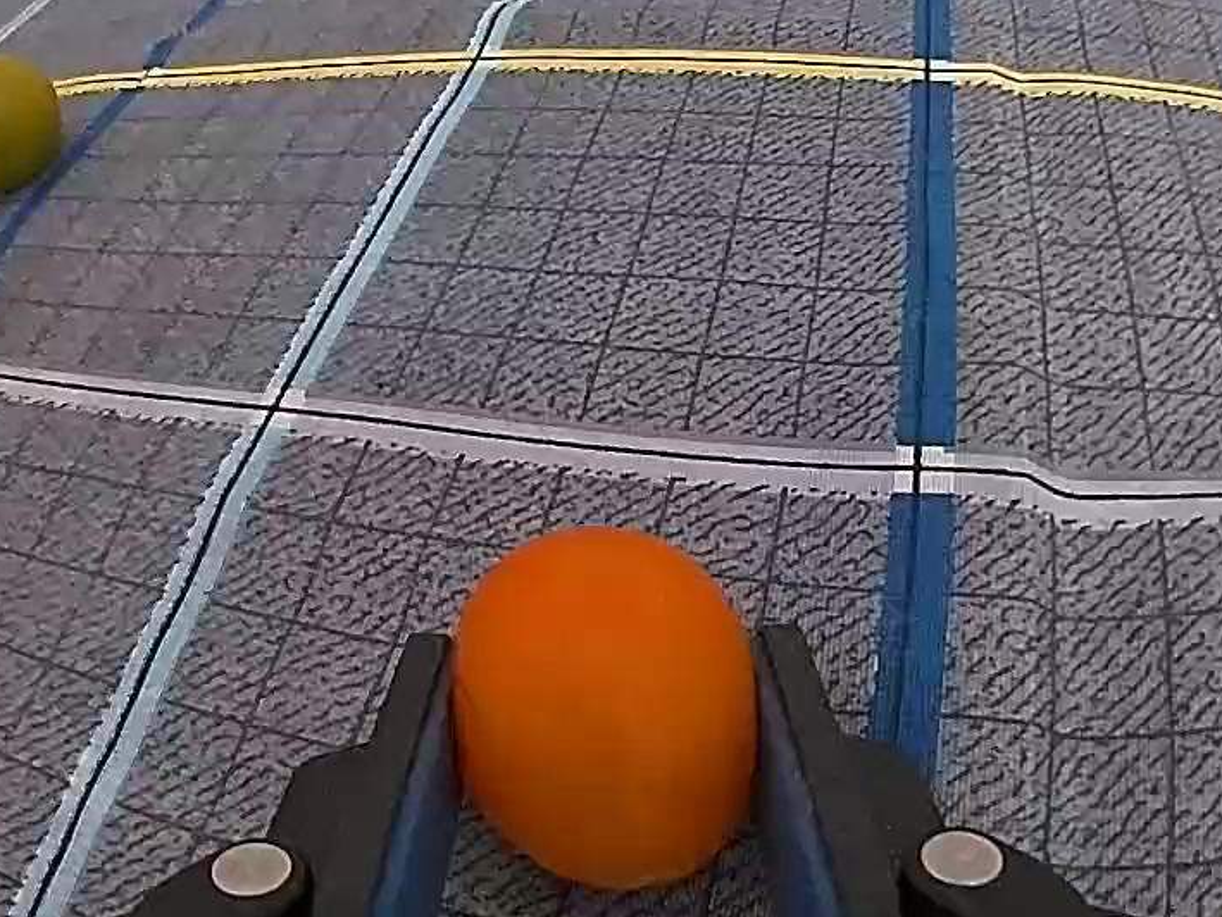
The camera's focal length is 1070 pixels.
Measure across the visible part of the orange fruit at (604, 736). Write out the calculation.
True size ~ 3.9 cm
Edges: (604, 526), (604, 892)
Size in the image = 892 - 526 = 366 px
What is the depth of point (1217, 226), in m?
0.171
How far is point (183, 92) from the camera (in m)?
0.259
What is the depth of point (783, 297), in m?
0.175
